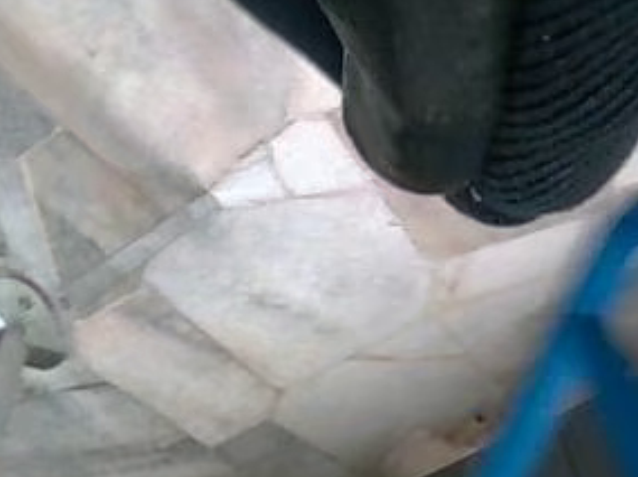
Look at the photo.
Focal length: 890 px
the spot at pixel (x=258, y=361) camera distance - 112.3 cm.
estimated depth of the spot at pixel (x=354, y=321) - 110.1 cm.
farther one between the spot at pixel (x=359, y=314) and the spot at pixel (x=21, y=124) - The spot at pixel (x=359, y=314).
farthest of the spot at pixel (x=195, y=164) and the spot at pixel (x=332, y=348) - The spot at pixel (x=332, y=348).
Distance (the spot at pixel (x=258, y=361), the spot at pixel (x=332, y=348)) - 9.1 cm.
